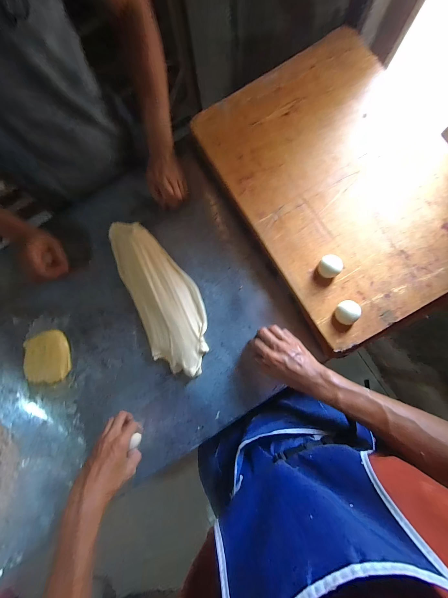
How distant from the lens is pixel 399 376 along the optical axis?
3.882 feet

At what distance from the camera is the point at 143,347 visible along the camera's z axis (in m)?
0.514

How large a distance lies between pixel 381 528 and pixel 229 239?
1.618ft

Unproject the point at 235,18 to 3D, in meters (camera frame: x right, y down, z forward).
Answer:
(0.041, -1.020, 0.848)

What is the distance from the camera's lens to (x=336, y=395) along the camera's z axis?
374 mm

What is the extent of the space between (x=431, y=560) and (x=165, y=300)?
466 mm

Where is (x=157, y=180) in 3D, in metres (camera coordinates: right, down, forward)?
(-0.149, -0.267, 0.525)

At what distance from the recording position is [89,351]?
52.1cm

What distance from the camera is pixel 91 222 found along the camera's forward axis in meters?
0.559

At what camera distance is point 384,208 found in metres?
0.471

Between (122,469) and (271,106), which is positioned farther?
(271,106)

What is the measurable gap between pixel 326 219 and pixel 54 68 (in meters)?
0.542

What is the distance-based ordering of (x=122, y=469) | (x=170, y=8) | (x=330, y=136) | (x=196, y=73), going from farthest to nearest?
(x=196, y=73) → (x=170, y=8) → (x=330, y=136) → (x=122, y=469)

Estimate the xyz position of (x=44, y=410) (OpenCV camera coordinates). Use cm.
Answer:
(-39.6, 24.5, 51.4)

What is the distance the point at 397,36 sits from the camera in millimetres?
537

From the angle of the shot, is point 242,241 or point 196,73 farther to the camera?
point 196,73

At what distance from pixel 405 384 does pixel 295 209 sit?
3.924 ft

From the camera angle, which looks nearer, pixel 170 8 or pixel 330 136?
pixel 330 136

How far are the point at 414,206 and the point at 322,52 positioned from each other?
414 millimetres

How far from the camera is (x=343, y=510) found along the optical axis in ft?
0.760

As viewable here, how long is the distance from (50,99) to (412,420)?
0.772 metres

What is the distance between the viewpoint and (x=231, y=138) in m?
0.523

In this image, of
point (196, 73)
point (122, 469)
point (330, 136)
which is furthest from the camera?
point (196, 73)
